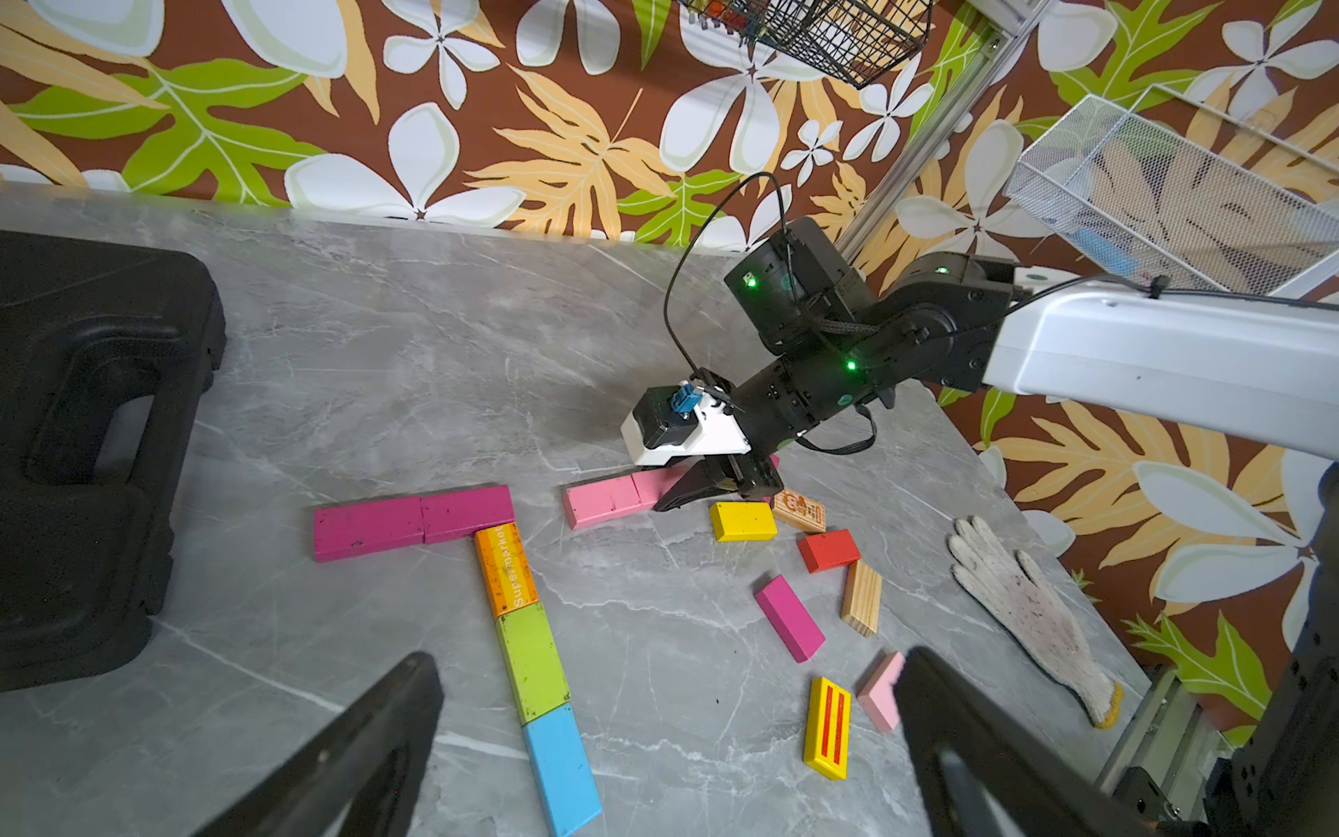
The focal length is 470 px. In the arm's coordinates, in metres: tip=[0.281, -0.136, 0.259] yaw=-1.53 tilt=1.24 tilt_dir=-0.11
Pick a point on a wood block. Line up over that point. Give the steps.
Wood block: pixel (830, 699)
Spot straight below the gripper: (486, 801)
Gap right in the picture ≈ 0.243 m
Gap up in the picture ≈ 0.066 m
Picture right, in the arm's axes = (cos(yaw), sin(yaw)) = (cos(-1.53), sin(-1.53)) = (0.041, -0.999)
Picture up, in the arm's axes = (-sin(yaw), cos(yaw)) = (0.999, 0.041)
Move = gap right · picture right + gap up · picture up = 0.243 · (0.041, -0.999) + 0.066 · (0.999, 0.041) = (0.076, -0.240) m
Goal = tip + move = (0.281, -0.136) + (0.076, -0.240) = (0.357, -0.376) m
Distance to move = √(0.076² + (-0.240)²) = 0.252 m
Lined up already (within 0.02 m)? 0.252 ≥ 0.02, so no
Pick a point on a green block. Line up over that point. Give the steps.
Green block: pixel (523, 626)
Spot straight below the gripper: (486, 801)
Gap right in the picture ≈ -0.001 m
Gap up in the picture ≈ 0.084 m
Picture right, in the arm's axes = (cos(yaw), sin(yaw)) = (cos(-1.53), sin(-1.53)) = (0.041, -0.999)
Picture up, in the arm's axes = (-sin(yaw), cos(yaw)) = (0.999, 0.041)
Move = gap right · picture right + gap up · picture up = -0.001 · (0.041, -0.999) + 0.084 · (0.999, 0.041) = (0.084, 0.004) m
Goal = tip + move = (0.281, -0.136) + (0.084, 0.004) = (0.365, -0.132) m
Distance to move = √(0.084² + 0.004²) = 0.084 m
Lined up already (within 0.02 m)? 0.084 ≥ 0.02, so no
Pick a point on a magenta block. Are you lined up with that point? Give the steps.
Magenta block: pixel (778, 600)
Spot straight below the gripper: (486, 801)
Gap right in the picture ≈ 0.206 m
Gap up in the picture ≈ 0.133 m
Picture right, in the arm's axes = (cos(yaw), sin(yaw)) = (cos(-1.53), sin(-1.53)) = (0.041, -0.999)
Picture up, in the arm's axes = (-sin(yaw), cos(yaw)) = (0.999, 0.041)
Move = gap right · picture right + gap up · picture up = 0.206 · (0.041, -0.999) + 0.133 · (0.999, 0.041) = (0.141, -0.200) m
Goal = tip + move = (0.281, -0.136) + (0.141, -0.200) = (0.422, -0.336) m
Distance to move = √(0.141² + (-0.200)²) = 0.245 m
Lined up (within 0.02 m)? 0.245 ≥ 0.02, so no
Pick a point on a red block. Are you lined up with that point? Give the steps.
Red block: pixel (830, 550)
Spot straight below the gripper: (486, 801)
Gap right in the picture ≈ 0.274 m
Gap up in the picture ≈ 0.188 m
Picture right, in the arm's axes = (cos(yaw), sin(yaw)) = (cos(-1.53), sin(-1.53)) = (0.041, -0.999)
Picture up, in the arm's axes = (-sin(yaw), cos(yaw)) = (0.999, 0.041)
Move = gap right · picture right + gap up · picture up = 0.274 · (0.041, -0.999) + 0.188 · (0.999, 0.041) = (0.199, -0.266) m
Goal = tip + move = (0.281, -0.136) + (0.199, -0.266) = (0.480, -0.402) m
Distance to move = √(0.199² + (-0.266)²) = 0.332 m
Lined up (within 0.02 m)? 0.332 ≥ 0.02, so no
